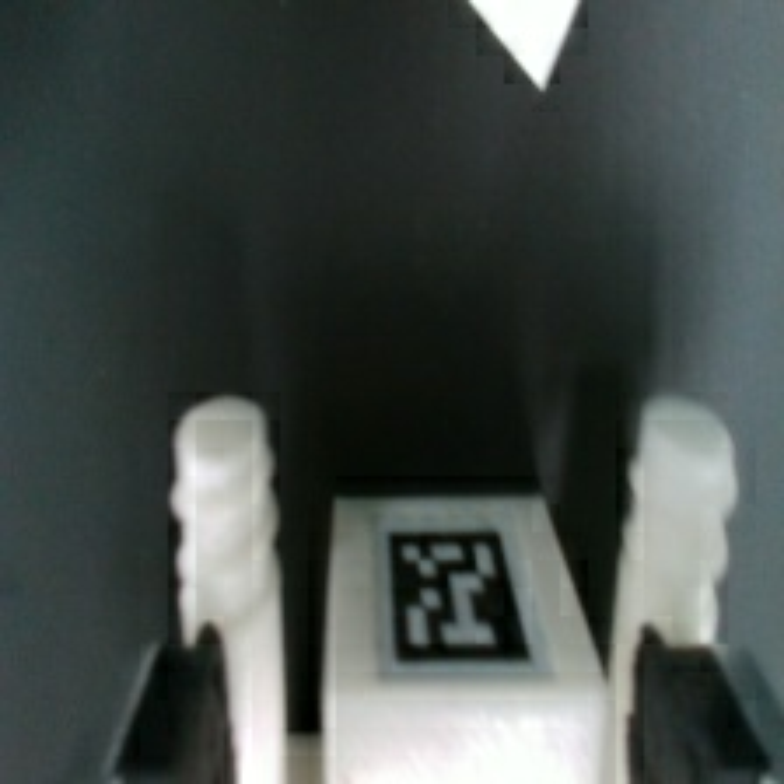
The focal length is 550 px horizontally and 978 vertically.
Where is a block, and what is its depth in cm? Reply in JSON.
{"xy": [460, 649], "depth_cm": 6.9}
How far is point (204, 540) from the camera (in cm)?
7.3
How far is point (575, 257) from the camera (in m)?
0.10
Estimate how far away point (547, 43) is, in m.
0.09
